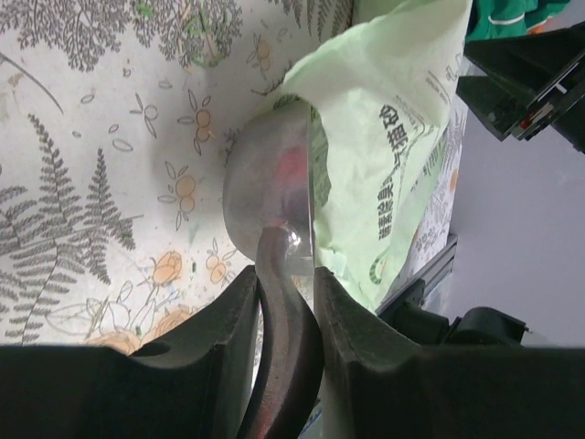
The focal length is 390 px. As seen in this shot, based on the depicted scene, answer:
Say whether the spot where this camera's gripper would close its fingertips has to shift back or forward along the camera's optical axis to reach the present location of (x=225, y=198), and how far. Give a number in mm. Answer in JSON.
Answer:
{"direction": "forward", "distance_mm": 20}

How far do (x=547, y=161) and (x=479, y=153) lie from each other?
108mm

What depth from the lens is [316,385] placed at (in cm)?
9.7

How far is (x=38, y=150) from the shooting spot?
0.14 m

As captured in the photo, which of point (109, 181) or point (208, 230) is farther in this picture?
point (208, 230)

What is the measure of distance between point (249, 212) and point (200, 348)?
9.1cm

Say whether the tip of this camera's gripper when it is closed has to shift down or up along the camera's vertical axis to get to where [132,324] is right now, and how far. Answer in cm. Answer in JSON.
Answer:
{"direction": "down", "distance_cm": 3.2}

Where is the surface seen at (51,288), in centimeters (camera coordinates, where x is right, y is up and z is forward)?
(-9.8, -2.8, 15.8)

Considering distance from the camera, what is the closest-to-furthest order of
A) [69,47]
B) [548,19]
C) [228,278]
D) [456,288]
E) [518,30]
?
[69,47] → [228,278] → [518,30] → [548,19] → [456,288]

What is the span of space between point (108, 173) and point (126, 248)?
3.6cm

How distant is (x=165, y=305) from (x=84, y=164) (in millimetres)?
86

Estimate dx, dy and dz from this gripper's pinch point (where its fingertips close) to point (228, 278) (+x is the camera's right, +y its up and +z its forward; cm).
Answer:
(-3.8, -1.7, 9.6)

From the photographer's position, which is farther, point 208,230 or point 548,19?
point 548,19

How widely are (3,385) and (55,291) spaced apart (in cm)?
15.0

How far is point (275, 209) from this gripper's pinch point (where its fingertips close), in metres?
0.03

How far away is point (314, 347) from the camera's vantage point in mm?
104

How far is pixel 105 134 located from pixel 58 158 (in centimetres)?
2.2

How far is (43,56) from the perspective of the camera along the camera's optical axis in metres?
0.14

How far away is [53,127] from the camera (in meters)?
0.15

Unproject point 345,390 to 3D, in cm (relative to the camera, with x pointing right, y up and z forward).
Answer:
(0.9, -2.8, 6.4)

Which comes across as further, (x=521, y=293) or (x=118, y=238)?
(x=521, y=293)

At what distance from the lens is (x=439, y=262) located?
0.69 metres

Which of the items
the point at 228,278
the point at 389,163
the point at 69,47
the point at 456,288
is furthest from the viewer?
the point at 456,288

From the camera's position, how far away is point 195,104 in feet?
0.65

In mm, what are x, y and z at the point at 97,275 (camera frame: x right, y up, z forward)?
(-87, -25, 174)

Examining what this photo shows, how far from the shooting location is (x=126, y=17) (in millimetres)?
161

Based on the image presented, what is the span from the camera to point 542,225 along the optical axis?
67.9cm
